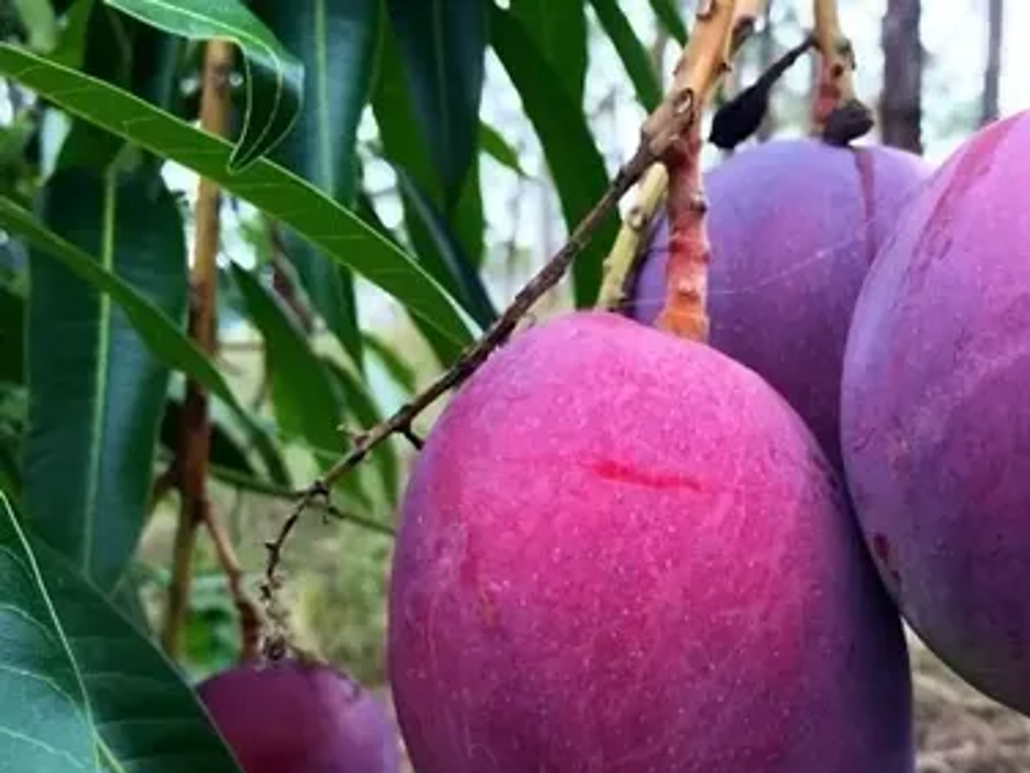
So how far away from us is the branch @ (206, 344) in this picture? A rough figure will do.
The depth is 69 centimetres.
Checking: how far is the pink mango @ (653, 681) from my camera right now? A rough figure will do.
45 centimetres from the camera.
